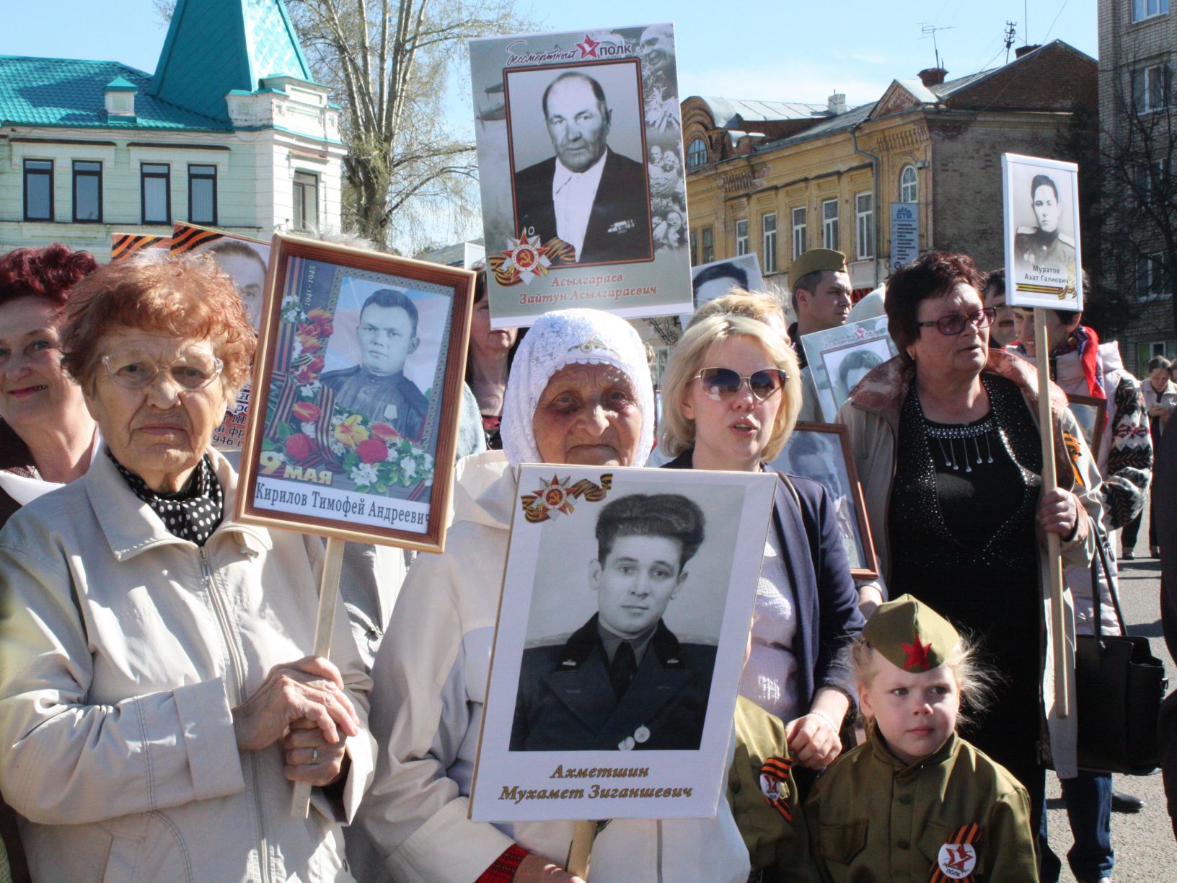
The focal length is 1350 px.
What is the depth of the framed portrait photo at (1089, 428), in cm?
516.0
